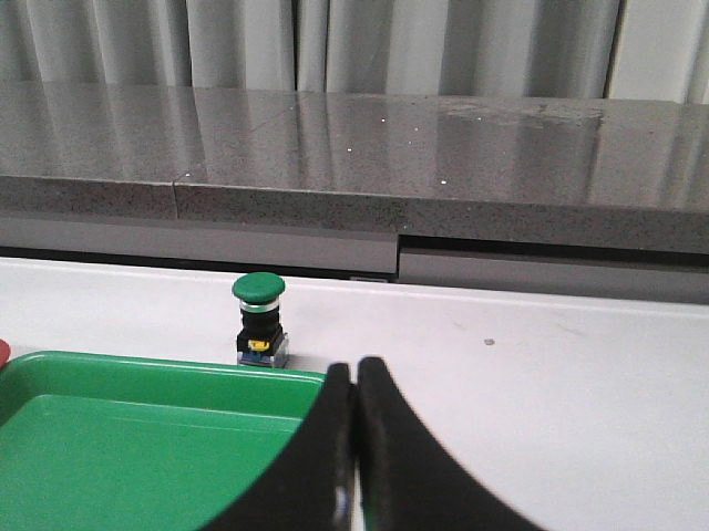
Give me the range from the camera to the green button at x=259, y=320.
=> 394 mm
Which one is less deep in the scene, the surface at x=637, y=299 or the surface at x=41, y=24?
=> the surface at x=637, y=299
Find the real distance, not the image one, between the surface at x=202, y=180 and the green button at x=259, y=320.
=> 212 mm
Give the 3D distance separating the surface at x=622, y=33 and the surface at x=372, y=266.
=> 688 mm
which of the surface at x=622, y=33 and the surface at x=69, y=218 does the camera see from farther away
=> the surface at x=622, y=33
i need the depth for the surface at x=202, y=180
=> 548 mm
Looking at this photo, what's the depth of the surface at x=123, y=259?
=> 601 mm
